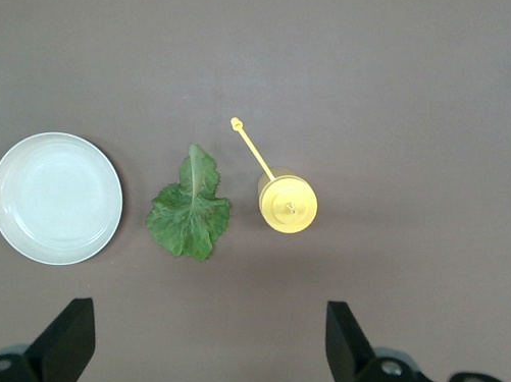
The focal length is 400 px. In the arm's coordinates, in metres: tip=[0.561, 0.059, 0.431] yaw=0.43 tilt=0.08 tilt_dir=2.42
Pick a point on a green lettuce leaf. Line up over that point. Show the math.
Green lettuce leaf: at (187, 222)
Where the gripper would land: (239, 194)
Offset right in the picture ≈ -0.077 m
Offset up in the picture ≈ -0.039 m
Picture right, in the arm's axes = (cos(yaw), sin(yaw)) = (cos(0.43), sin(0.43)) = (0.909, 0.417)
Picture up, in the arm's axes = (-sin(yaw), cos(yaw)) = (-0.417, 0.909)
Move = offset right × picture right + offset up × picture up = -0.077 × (0.909, 0.417) + (-0.039) × (-0.417, 0.909) = (-0.054, -0.068) m
Goal = tip + move = (0.561, 0.059) + (-0.054, -0.068) = (0.507, -0.009) m
Distance to move = √((-0.054)² + (-0.068)²) = 0.087 m
Already lined up (within 0.02 m)? 0.087 ≥ 0.02, so no
